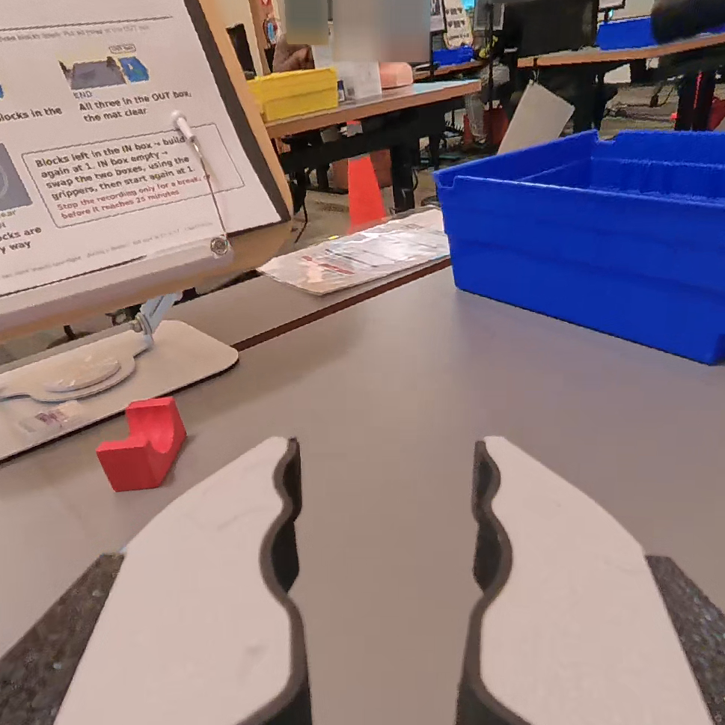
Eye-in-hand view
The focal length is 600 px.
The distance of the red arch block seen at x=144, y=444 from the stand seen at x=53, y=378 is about 21.0 cm.
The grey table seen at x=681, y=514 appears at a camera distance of 27.5 cm.
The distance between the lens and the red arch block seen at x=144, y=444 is 35.4 cm.
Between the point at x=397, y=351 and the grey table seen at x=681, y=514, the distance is 26.7 cm.
